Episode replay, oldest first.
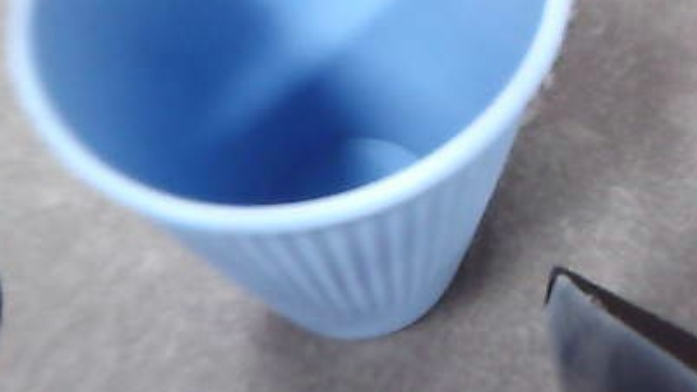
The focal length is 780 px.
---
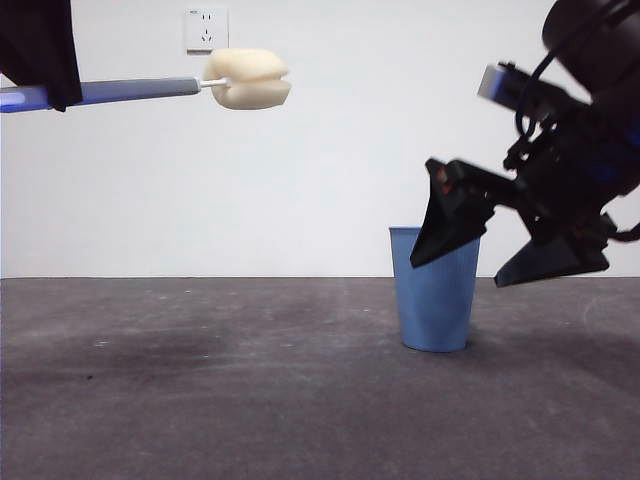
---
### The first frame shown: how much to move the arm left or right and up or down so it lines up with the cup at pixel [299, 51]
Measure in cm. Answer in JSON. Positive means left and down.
{"left_cm": -0.5, "down_cm": -2.7}

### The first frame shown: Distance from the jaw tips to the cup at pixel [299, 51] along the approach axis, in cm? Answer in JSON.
{"estimate_cm": 5.4}

